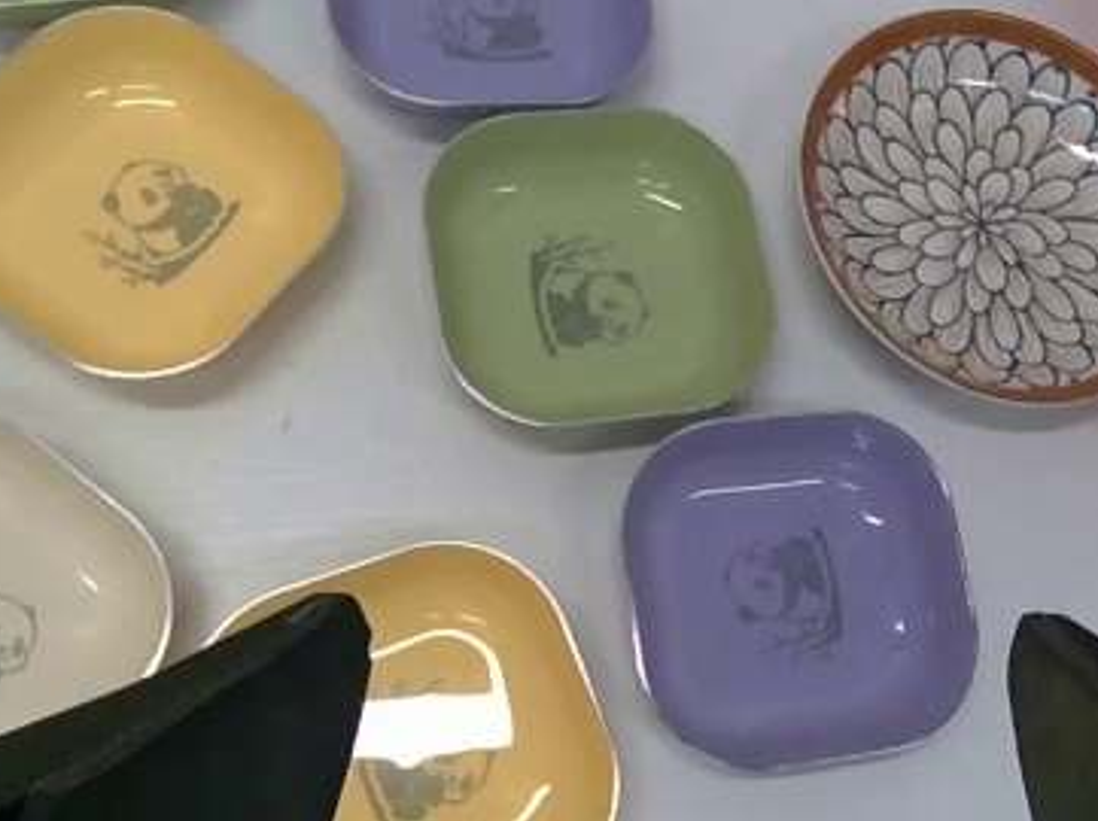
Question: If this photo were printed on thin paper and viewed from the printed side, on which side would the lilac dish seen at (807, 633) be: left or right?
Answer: right

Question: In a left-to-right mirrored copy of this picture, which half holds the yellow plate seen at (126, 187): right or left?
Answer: right

